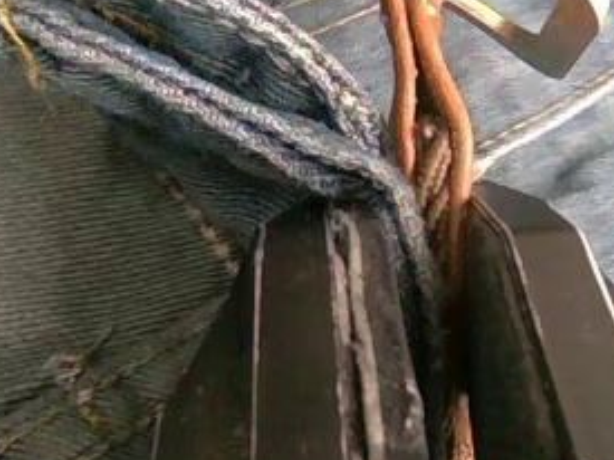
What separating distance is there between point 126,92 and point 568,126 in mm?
121

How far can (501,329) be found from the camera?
0.232 ft

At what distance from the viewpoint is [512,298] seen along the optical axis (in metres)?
0.07

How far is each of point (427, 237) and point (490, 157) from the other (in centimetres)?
9.0

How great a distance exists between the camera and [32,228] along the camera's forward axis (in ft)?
0.40

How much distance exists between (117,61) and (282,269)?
0.03m

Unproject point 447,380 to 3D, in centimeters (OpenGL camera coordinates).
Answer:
(1.3, -1.4, -8.1)

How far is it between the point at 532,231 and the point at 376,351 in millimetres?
19

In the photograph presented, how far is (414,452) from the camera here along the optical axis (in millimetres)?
65

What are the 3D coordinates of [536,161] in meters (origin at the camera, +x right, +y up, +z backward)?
(0.047, 0.014, -0.177)

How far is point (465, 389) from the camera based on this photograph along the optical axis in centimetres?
8.1

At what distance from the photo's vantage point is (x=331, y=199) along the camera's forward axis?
3.32 inches

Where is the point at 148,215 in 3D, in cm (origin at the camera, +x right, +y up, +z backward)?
(-2.3, 0.2, -13.0)

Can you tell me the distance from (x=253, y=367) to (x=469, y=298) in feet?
0.08

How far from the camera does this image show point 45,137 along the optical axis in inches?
4.95

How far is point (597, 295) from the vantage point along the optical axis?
2.78 inches

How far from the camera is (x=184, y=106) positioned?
0.09 metres
